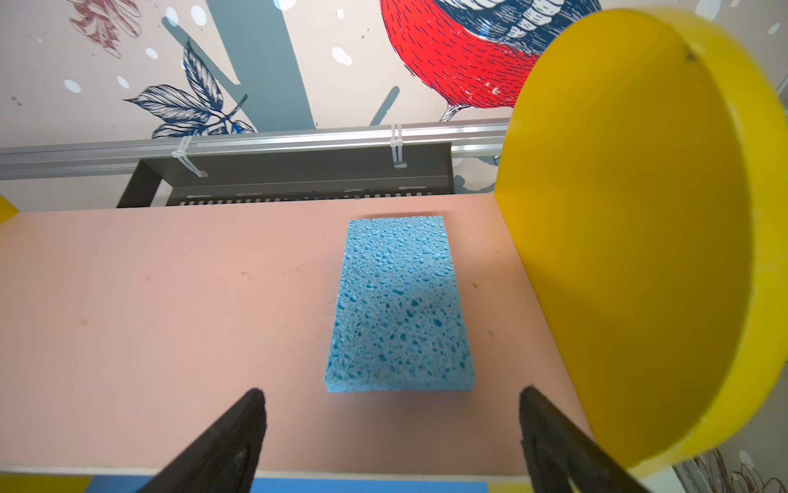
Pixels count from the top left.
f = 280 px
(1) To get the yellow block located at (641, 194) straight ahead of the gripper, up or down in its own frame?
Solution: up
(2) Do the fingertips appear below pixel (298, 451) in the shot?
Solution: no
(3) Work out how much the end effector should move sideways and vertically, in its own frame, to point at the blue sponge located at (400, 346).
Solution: 0.6 centimeters to the right / 2.4 centimeters down
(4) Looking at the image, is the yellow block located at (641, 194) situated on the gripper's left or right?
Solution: right
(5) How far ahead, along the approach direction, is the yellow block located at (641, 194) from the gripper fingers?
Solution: ~3.1 centimeters
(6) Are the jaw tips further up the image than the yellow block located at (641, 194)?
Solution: no
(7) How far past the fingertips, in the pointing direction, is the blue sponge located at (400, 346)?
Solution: ~4.5 centimeters
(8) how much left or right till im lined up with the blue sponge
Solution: 0.6 centimeters to the right
